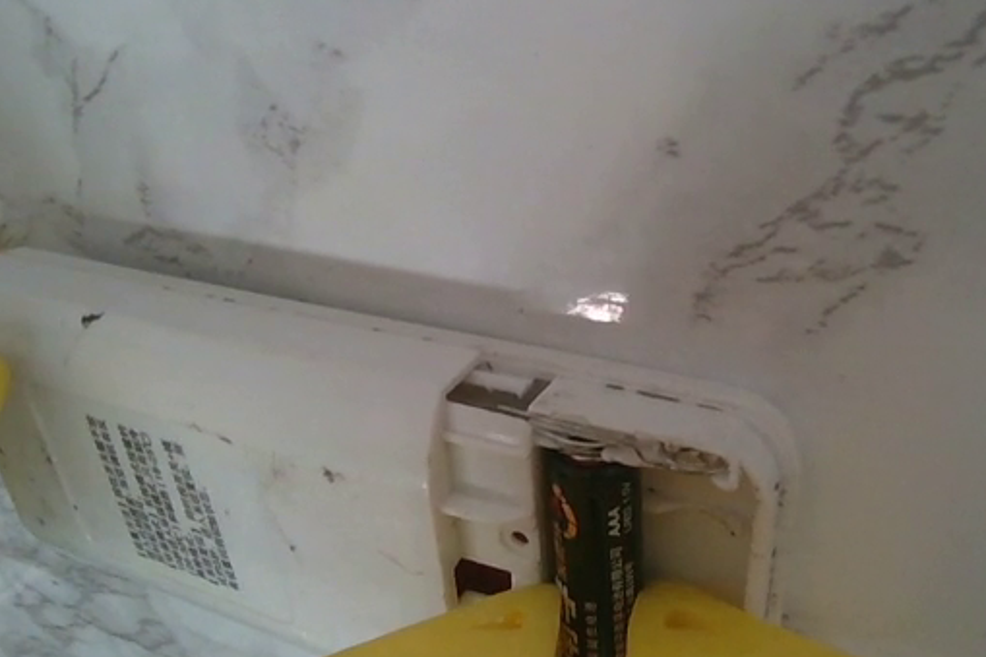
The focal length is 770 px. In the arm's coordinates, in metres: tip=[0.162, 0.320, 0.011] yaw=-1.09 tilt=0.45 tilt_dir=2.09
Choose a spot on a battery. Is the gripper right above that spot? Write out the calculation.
Battery: pixel (591, 497)
Spot straight below the gripper: (615, 574)
Gap right in the image ≈ 0.003 m
Gap up in the image ≈ 0.022 m
Image right, in the arm's axes = (cos(yaw), sin(yaw)) = (cos(-1.09), sin(-1.09)) = (0.462, -0.887)
Image up, in the arm's axes = (-sin(yaw), cos(yaw)) = (0.887, 0.462)
Move = gap right × image right + gap up × image up = 0.003 × (0.462, -0.887) + 0.022 × (0.887, 0.462) = (0.021, 0.008) m
Target = tip + move = (0.162, 0.320) + (0.021, 0.008) = (0.183, 0.328) m
Length of the move = √(0.021² + 0.008²) = 0.022 m
Lined up (within 0.02 m)? 0.022 ≥ 0.02, so no
